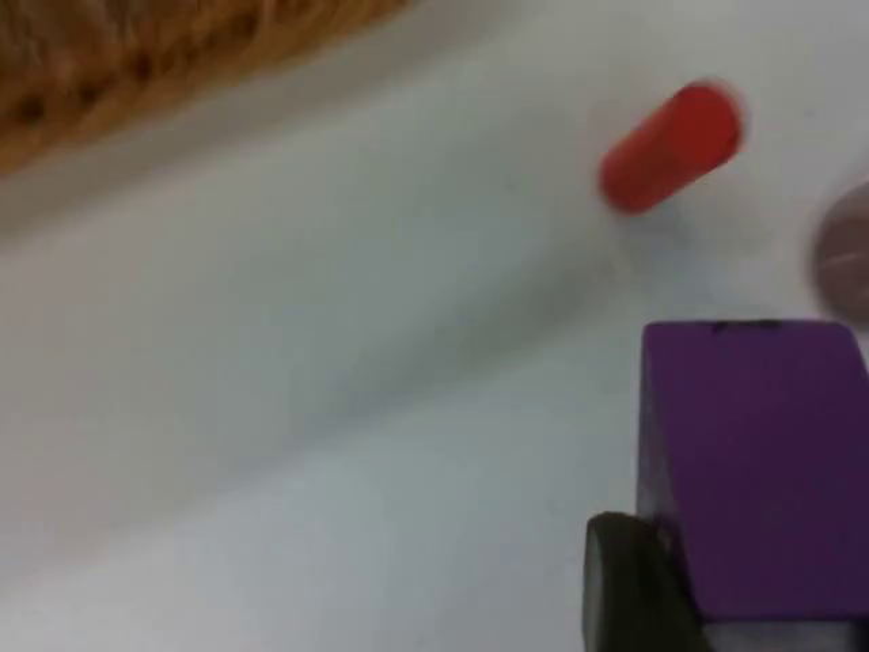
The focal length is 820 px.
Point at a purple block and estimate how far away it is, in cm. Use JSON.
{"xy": [754, 467], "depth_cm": 11.4}
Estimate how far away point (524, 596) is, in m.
0.322
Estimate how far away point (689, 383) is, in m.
0.124
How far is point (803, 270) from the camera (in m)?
0.350
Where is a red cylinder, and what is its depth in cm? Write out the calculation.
Pixel: (672, 147)
Endpoints: (648, 116), (691, 181)
Size in pixels = √((691 − 648)² + (181 − 116)²) = 78 px
Actual size ≈ 2.7 cm
Depth = focal length × actual size / size in pixels = 820 × 2.7 / 78 = 28.4 cm
